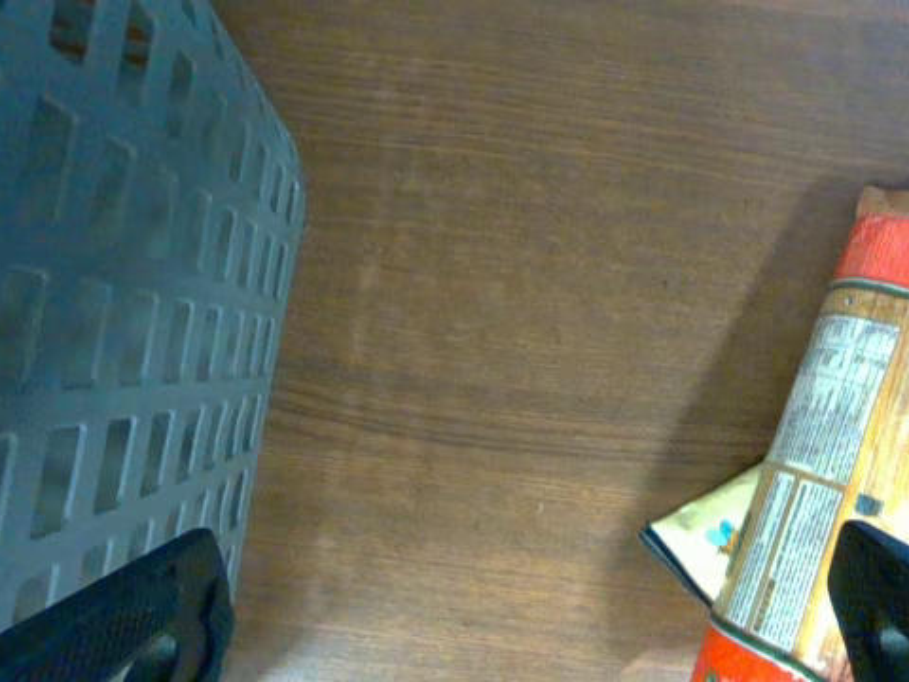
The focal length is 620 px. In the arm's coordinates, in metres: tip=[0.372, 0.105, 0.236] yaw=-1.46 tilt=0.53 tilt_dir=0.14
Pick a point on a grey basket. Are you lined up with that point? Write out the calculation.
Grey basket: at (116, 177)
Going straight down, the gripper lands at: (536, 435)
Offset right in the image ≈ -0.113 m
Offset up in the image ≈ 0.082 m
Image right, in the arm's axes = (cos(yaw), sin(yaw)) = (cos(-1.46), sin(-1.46)) = (0.111, -0.994)
Image up, in the arm's axes = (-sin(yaw), cos(yaw)) = (0.994, 0.111)
Move = offset right * image right + offset up * image up = -0.113 * (0.111, -0.994) + 0.082 * (0.994, 0.111) = (0.069, 0.121) m
Target = tip + move = (0.372, 0.105) + (0.069, 0.121) = (0.441, 0.226) m
Distance to move = sqrt(0.069^2 + 0.121^2) = 0.139 m
Lined up (within 0.02 m)? 0.139 >= 0.02, so no
